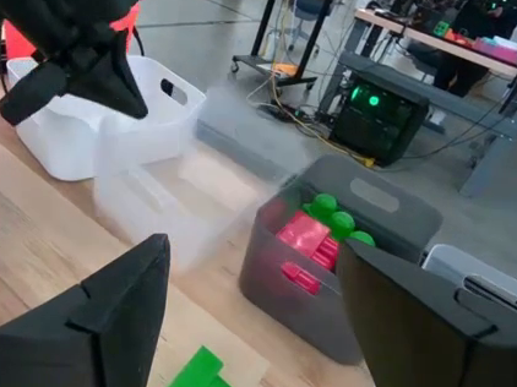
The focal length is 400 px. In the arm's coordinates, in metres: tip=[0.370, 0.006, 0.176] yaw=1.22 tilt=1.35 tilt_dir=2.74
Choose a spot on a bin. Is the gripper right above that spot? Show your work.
Bin: pixel (288, 285)
Where the gripper would land: below the image
Offset right in the image: about 0.084 m
Offset up in the image: about 0.138 m
Image right, in the arm's axes = (cos(yaw), sin(yaw)) = (cos(1.22), sin(1.22)) = (0.344, 0.939)
Image up, in the arm's axes = (-sin(yaw), cos(yaw)) = (-0.939, 0.344)
Move = offset right * image right + offset up * image up = 0.084 * (0.344, 0.939) + 0.138 * (-0.939, 0.344) = (-0.101, 0.126) m
Goal = tip + move = (0.370, 0.006) + (-0.101, 0.126) = (0.269, 0.132) m
Length of the move = sqrt((-0.101)^2 + 0.126^2) = 0.161 m
Lined up (within 0.02 m)? 0.161 >= 0.02, so no
